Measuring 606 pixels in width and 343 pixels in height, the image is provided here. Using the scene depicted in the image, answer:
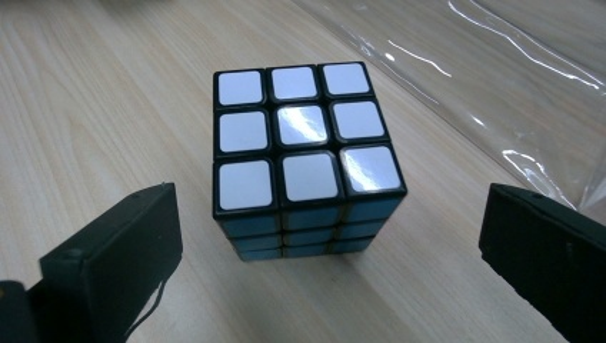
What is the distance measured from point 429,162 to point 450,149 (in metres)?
0.016

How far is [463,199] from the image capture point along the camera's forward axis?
0.499 feet

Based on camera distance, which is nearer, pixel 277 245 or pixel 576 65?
pixel 277 245

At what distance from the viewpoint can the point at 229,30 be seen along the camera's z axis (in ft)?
0.677

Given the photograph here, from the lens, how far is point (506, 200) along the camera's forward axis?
0.250ft

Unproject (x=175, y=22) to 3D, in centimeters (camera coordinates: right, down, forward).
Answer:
(-8.6, -10.1, 20.9)

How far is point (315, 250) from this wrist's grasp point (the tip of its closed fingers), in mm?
31

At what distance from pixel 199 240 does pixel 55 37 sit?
0.173 m

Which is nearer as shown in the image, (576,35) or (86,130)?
(86,130)

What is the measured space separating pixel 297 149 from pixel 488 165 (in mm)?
119

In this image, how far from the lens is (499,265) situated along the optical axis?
0.080 m

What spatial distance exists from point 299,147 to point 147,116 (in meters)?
0.114

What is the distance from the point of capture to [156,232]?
7.3 cm

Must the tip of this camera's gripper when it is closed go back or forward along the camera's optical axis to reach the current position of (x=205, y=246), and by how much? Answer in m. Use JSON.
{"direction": "forward", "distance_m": 0.024}

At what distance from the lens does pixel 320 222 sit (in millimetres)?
98

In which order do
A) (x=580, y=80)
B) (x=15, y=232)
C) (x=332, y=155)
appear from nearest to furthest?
(x=332, y=155) < (x=15, y=232) < (x=580, y=80)

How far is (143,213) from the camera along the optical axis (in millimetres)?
68

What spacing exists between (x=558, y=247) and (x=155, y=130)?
17.1cm

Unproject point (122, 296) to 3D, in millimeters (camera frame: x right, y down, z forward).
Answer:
(-36, 25, 61)

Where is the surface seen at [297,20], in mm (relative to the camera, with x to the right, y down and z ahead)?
(-3, -104, 213)

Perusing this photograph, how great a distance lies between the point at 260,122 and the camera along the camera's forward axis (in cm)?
10.0

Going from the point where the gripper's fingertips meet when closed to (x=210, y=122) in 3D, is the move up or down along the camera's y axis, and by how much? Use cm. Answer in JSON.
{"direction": "up", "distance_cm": 3.3}

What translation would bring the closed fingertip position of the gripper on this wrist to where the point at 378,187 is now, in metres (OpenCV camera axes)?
(0.013, -0.002, -0.023)

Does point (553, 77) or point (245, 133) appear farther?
point (553, 77)

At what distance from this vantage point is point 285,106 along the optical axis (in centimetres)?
10.4

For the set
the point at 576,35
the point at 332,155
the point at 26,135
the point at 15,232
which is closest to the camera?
the point at 332,155

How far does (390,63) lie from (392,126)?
0.050 meters
